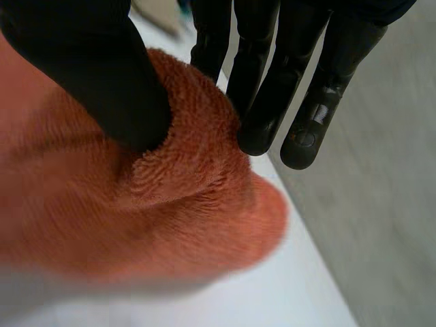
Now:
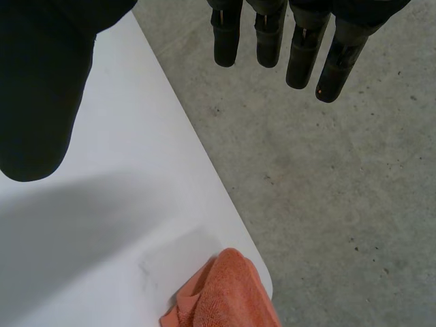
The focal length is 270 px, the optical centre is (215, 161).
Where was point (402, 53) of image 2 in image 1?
out of view
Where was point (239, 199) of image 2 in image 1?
[355, 293]
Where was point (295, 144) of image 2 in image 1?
[433, 234]
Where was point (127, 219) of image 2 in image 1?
out of view
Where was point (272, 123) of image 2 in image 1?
[399, 206]
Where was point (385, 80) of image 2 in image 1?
out of view
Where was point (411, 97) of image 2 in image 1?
out of view
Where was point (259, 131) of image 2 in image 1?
[381, 214]
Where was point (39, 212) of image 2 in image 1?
out of view
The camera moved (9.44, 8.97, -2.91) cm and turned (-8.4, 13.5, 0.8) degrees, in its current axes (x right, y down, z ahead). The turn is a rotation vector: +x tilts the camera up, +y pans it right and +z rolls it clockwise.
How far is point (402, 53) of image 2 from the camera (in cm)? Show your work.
Same point in image 1: out of view, so can't triangulate
Depth by eye ≈ 53.2 cm
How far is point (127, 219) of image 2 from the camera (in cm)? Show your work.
Same point in image 1: out of view, so can't triangulate
Depth by eye ≈ 32.0 cm
